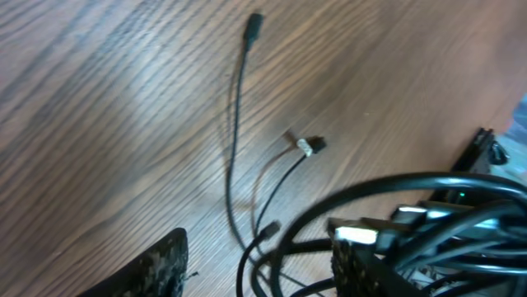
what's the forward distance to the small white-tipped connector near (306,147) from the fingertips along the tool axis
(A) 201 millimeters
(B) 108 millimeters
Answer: (A)
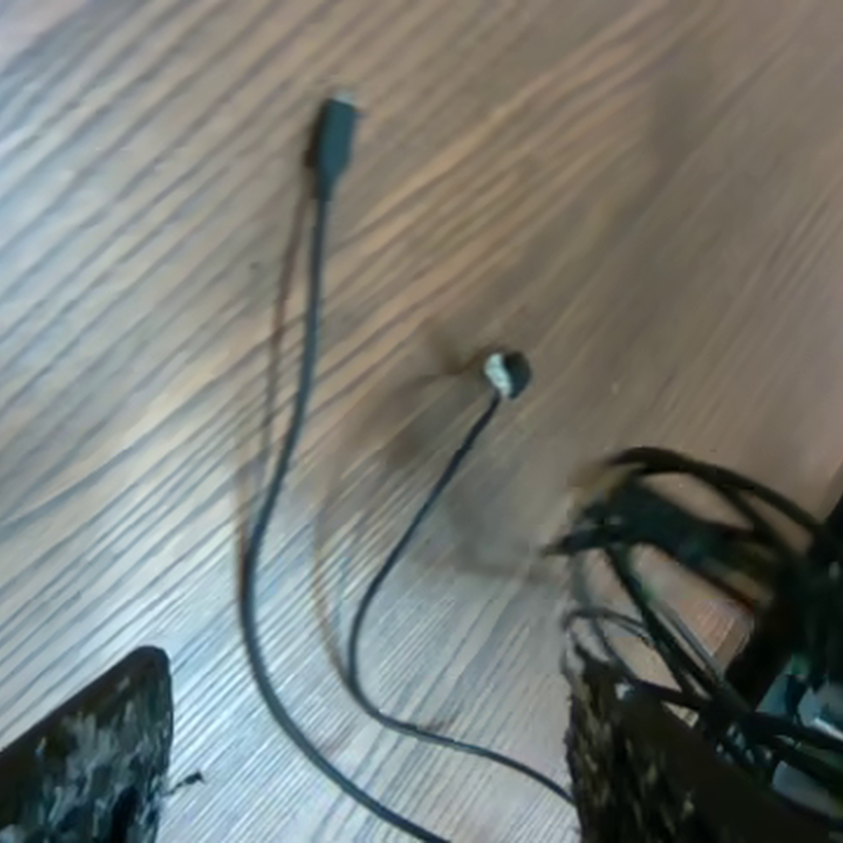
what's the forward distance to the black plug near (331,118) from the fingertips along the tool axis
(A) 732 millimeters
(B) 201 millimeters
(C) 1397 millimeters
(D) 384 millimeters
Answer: (B)
